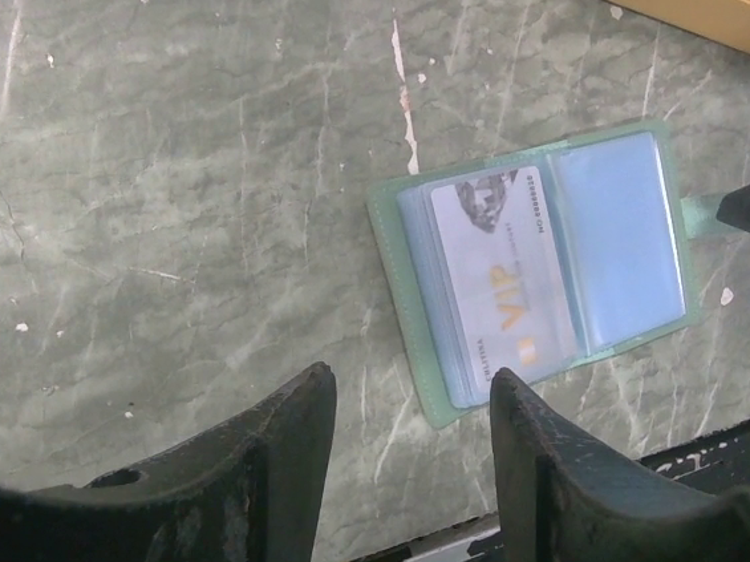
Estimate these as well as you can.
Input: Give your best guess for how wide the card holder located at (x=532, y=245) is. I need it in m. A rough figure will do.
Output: 0.10
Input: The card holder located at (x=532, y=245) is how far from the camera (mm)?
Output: 249
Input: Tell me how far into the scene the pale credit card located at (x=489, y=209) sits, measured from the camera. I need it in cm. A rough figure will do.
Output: 24
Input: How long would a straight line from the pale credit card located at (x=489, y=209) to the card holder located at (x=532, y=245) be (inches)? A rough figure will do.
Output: 1
